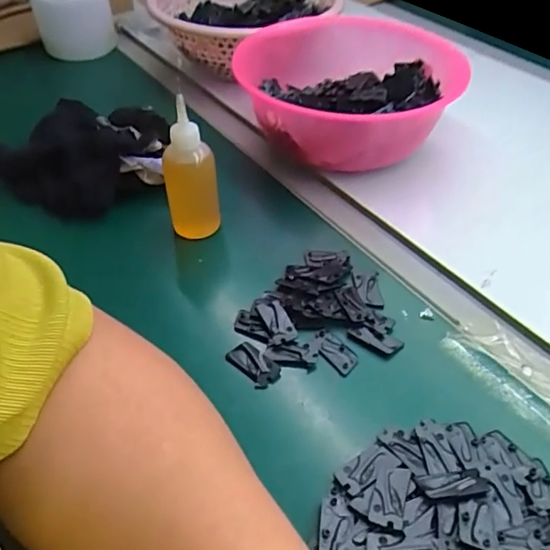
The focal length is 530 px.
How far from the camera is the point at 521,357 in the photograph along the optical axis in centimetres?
33.5

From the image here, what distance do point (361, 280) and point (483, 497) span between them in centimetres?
16.1

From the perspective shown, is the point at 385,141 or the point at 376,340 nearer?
the point at 376,340

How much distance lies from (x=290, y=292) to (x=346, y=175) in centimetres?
13.2

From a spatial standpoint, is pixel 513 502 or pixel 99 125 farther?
pixel 99 125

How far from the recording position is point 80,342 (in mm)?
241

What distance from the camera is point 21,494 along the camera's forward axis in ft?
0.704

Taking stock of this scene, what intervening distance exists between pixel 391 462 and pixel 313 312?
10.9 centimetres

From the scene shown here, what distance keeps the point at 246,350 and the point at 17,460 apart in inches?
5.96

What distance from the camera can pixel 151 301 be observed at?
39.6 centimetres

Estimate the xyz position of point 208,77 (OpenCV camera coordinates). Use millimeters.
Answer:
(-71, -212, 569)

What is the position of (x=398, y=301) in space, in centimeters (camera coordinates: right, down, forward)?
(8.6, 1.8, 36.7)

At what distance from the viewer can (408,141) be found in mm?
423

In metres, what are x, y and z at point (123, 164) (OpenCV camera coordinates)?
(-0.123, -0.090, 0.429)

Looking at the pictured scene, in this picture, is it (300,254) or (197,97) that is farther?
(197,97)

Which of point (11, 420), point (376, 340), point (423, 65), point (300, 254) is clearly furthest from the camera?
point (423, 65)

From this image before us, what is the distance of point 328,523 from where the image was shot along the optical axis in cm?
26.3

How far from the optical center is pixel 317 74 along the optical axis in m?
0.544

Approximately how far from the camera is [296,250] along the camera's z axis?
39.9 cm

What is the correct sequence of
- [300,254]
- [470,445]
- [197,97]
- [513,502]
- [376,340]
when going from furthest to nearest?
[197,97]
[300,254]
[376,340]
[470,445]
[513,502]

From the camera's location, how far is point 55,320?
8.96 inches

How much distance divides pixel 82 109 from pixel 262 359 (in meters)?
0.277

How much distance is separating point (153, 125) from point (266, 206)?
0.123 metres
